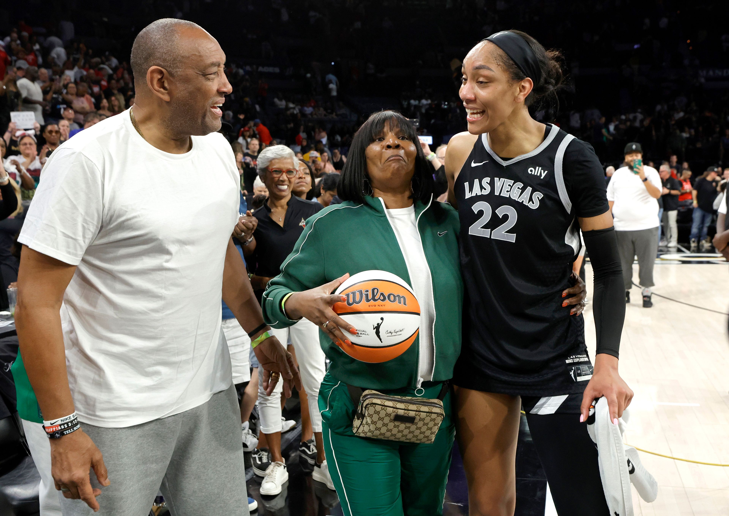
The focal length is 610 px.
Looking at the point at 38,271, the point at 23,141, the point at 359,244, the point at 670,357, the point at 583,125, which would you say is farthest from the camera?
the point at 583,125

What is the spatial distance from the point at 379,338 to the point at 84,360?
781 millimetres

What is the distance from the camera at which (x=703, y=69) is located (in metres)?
19.0

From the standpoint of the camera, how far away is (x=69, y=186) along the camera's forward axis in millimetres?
1396

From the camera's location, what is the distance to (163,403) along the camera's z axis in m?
1.58

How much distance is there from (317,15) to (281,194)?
17720mm

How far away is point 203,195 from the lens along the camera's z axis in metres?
1.64

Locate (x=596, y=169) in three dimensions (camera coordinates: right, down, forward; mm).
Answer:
(710, -270, 1854)

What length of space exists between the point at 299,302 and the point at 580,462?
38.9 inches

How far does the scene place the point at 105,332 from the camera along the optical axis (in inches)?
59.7

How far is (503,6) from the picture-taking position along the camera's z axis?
21.5 m

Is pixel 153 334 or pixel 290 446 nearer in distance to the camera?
pixel 153 334

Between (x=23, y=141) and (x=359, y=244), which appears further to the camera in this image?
(x=23, y=141)

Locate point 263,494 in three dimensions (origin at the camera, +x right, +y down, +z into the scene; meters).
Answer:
(-0.54, 1.28, 3.28)

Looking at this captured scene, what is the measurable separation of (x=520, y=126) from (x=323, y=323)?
0.89 meters

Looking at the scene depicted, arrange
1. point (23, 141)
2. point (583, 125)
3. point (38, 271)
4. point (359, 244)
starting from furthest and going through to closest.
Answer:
1. point (583, 125)
2. point (23, 141)
3. point (359, 244)
4. point (38, 271)

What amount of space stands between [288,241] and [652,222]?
5.15m

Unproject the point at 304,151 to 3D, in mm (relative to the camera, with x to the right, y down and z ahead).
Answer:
(-1349, -2395, 13703)

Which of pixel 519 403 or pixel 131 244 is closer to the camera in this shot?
pixel 131 244

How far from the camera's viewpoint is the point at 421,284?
1933mm

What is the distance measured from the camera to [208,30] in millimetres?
17984

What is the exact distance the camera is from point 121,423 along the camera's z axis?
1.51m

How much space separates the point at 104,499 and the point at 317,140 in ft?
43.9
